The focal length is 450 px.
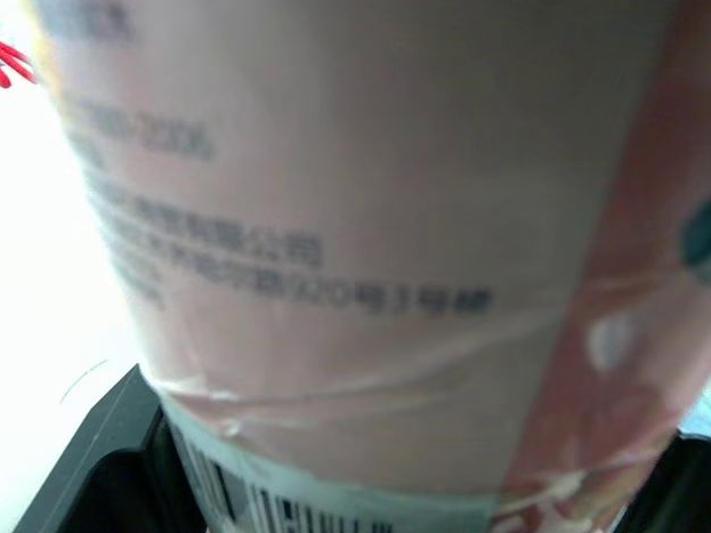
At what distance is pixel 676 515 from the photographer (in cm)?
6.3

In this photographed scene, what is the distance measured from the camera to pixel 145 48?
0.05 m

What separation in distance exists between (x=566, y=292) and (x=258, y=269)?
34 mm

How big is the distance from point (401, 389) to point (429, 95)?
0.106 feet

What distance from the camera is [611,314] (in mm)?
50

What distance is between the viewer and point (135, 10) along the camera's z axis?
0.04m

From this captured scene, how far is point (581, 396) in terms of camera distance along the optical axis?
5.4cm

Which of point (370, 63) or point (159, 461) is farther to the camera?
point (159, 461)

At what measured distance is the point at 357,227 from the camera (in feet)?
0.16

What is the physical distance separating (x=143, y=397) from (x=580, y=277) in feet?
0.20

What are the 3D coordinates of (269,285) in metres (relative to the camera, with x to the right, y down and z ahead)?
(-0.010, 0.002, 0.053)

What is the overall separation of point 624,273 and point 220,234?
1.79 inches

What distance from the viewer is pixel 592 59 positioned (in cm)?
4.0

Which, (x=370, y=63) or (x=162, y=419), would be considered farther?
(x=162, y=419)

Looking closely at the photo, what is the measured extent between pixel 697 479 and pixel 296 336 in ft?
0.19

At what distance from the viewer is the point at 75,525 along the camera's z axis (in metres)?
0.06

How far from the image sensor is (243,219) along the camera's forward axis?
0.05m

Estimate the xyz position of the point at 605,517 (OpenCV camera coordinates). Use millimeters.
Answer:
(37, 37, 66)

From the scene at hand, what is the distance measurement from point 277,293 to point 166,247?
0.02 meters

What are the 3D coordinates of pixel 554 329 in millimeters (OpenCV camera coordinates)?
(22, 7, 50)
